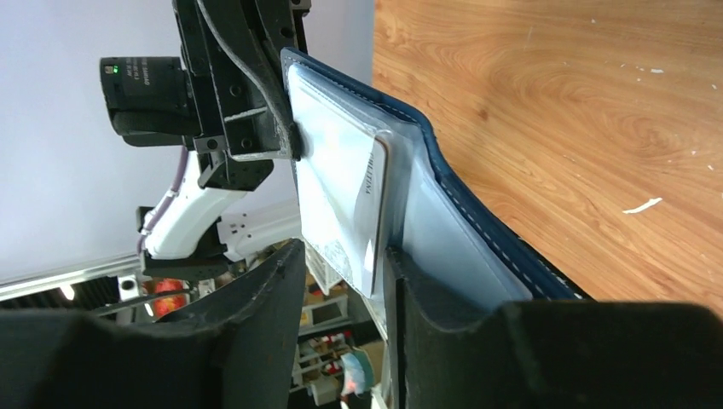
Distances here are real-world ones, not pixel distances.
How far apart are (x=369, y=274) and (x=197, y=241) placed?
39.5 centimetres

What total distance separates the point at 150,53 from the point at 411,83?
45.7cm

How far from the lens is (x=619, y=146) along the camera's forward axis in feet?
1.012

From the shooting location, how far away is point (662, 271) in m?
0.296

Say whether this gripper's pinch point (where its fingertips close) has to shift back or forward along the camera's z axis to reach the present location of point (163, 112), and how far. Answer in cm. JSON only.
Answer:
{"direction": "forward", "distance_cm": 11.8}

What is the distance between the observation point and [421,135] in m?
0.101

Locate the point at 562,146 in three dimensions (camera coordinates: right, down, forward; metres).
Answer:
(0.203, -0.056, 0.360)

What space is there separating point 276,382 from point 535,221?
38.8cm

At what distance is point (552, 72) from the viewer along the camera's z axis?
1.164ft

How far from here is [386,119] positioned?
0.344 feet

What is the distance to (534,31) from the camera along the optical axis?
0.364 metres

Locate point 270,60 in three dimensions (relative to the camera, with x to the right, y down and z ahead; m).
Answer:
(-0.043, -0.070, 0.179)

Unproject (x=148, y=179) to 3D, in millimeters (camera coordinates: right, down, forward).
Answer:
(-435, -48, 757)

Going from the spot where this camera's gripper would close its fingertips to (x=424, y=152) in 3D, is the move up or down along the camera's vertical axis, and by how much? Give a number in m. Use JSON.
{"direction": "up", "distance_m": 0.032}

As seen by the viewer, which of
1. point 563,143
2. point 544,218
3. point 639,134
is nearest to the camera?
point 639,134

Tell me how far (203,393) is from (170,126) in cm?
26.4

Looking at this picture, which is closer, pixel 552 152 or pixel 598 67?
pixel 598 67

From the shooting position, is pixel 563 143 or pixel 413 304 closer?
pixel 413 304

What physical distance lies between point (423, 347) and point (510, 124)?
0.409 meters

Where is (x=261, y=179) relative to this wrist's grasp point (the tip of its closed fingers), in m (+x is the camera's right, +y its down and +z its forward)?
(-0.093, -0.042, 0.225)

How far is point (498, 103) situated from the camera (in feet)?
1.411

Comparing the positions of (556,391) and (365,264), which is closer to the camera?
(556,391)

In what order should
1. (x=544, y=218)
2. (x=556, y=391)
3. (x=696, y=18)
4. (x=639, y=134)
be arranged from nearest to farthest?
(x=556, y=391) < (x=696, y=18) < (x=639, y=134) < (x=544, y=218)

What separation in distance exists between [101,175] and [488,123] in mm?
721

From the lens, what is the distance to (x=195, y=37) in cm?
20.2

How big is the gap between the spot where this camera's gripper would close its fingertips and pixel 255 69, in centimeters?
9.4

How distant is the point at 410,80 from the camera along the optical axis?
0.606 metres
